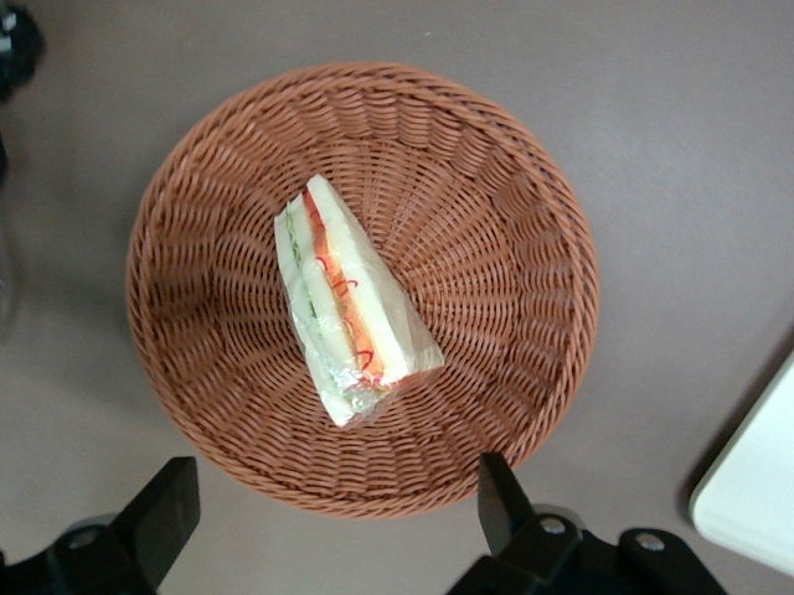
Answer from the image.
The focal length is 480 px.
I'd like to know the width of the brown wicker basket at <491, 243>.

286mm

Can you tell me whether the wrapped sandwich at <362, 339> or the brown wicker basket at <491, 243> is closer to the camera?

The wrapped sandwich

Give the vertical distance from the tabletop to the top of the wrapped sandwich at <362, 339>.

125mm

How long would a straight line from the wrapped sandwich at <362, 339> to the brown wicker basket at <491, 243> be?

131mm

